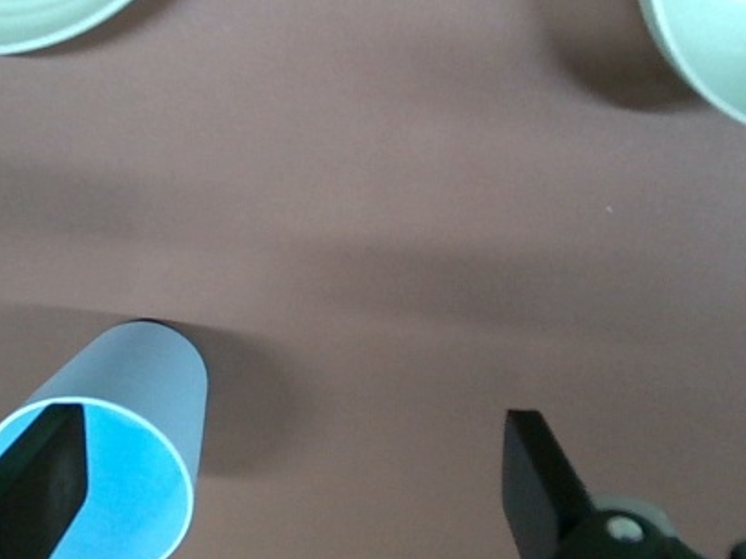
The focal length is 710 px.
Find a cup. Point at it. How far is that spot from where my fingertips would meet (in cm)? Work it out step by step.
Where the fingertips would meet: at (295, 447), depth ≈ 16.4 cm
Cup: at (138, 380), depth ≈ 26.6 cm
Forward = object depth - fingertip depth = 26.6 - 16.4 = 10.2 cm
Right of the fingertips ≈ -6.6 cm
Down from the fingertips ≈ 1.4 cm
Straight-line distance = sqrt(forward^2 + right^2 + down^2) = sqrt(10.2^2 + (-6.6)^2 + 1.4^2) = 12.2 cm
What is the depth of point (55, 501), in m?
0.136
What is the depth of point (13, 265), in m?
0.316
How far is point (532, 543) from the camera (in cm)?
12.4
